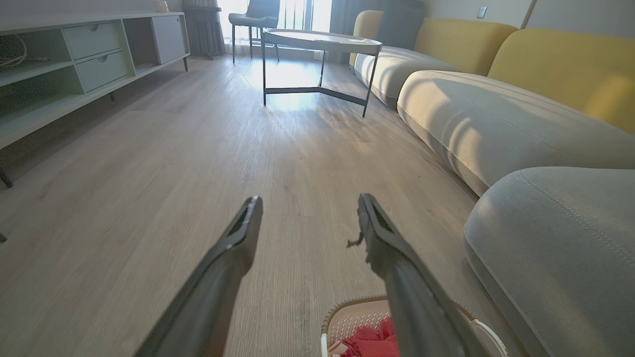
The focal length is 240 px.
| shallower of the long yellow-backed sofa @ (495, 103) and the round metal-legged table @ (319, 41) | The long yellow-backed sofa. |
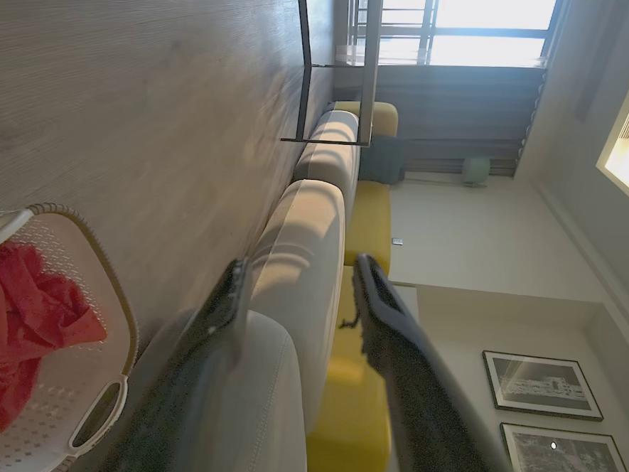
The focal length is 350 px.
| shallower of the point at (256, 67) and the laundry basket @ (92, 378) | The laundry basket @ (92, 378). |
